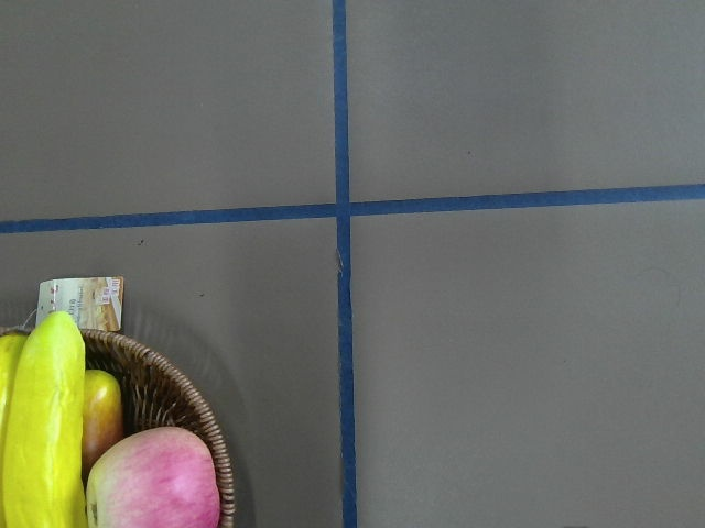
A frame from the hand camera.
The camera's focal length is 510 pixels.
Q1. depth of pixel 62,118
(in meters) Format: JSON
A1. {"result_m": 0.414}

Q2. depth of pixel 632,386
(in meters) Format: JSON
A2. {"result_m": 0.343}

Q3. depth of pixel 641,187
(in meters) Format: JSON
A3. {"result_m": 0.350}

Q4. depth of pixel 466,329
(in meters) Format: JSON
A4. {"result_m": 0.360}

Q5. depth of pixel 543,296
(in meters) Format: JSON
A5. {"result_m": 0.354}

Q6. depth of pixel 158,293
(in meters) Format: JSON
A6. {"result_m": 0.393}

